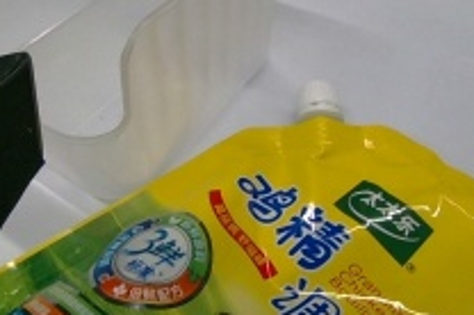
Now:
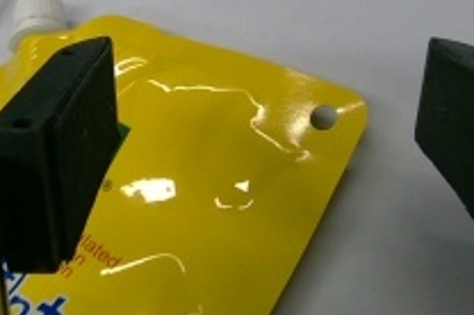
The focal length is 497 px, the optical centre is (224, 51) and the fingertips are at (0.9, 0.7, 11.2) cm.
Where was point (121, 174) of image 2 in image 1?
[425, 265]
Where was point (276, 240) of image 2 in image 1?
out of view
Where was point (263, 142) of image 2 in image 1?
out of view
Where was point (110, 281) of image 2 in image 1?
out of view
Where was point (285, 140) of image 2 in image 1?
out of view
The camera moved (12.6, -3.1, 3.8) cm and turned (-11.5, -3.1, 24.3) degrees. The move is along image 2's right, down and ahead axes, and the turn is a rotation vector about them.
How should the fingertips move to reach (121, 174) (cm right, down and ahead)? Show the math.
Same point in image 1: (425, 265)
Lens distortion: small
Without the rotation = (425, 265) rotated by (11.5, 3.1, -24.3) degrees = (495, 59)
Disparity in x = 495 - 121 = 374 px
Pixels from centre = 495 - 224 = 271 px
Depth = (focal length × move right - pixels from centre × move ahead) / disparity = (497 × 12.6 - 271 × 3.8) / 374 = (6262.2 - 1029.8) / 374 = 5232.4 / 374 = 14.0 cm
Right of the camera = (x - centre x) × depth / focal length = (121 - 224) × 14.0 / 497 = -2.9 cm
Down from the camera = (y - centre y) × depth / focal length = (174 - 51) × 14.0 / 497 = 3.5 cm
From the fingertips = (right, down, depth) - fingertips = (-2.9, 3.5, 14.0) - (0.9, 0.7, 11.2) = (-3.8, 2.8, 2.8) cm
Between the fingers? no
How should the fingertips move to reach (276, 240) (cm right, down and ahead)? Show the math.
Same point in image 1: out of view, so can't triangulate
Estimated depth ≈ 11.9 cm
Right of the camera = (x - centre x) × depth / focal length = (276 - 224) × 11.9 / 497 = 1.2 cm
Down from the camera = (y - centre y) × depth / focal length = (240 - 51) × 11.9 / 497 = 4.5 cm
From the fingertips = (right, down, depth) - fingertips = (1.2, 4.5, 11.9) - (0.9, 0.7, 11.2) = (0.3, 3.8, 0.7) cm
Between the fingers? no
